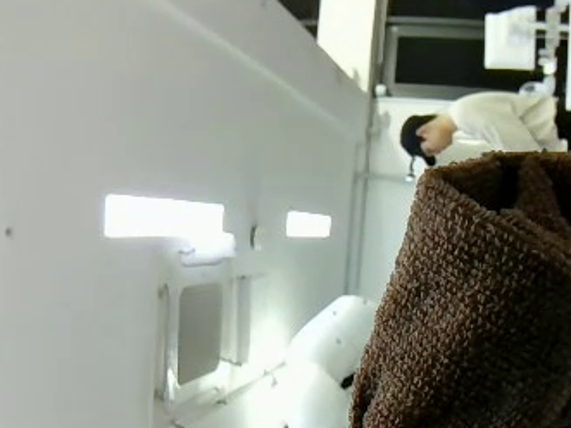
Query: If I'm looking through this camera, how far away is point (x=123, y=201)?
Result: Roughly 2.77 m.
Query: How far is point (x=121, y=80) from me, looking through this camera?
Result: Roughly 2.73 m.
Query: What's farther from the viewpoint: point (x=161, y=197) or point (x=461, y=237)?
Result: Point (x=161, y=197).
Query: Is the separation between point (x=487, y=423) and the camera under 0.077 m? (yes/no)
Result: No.
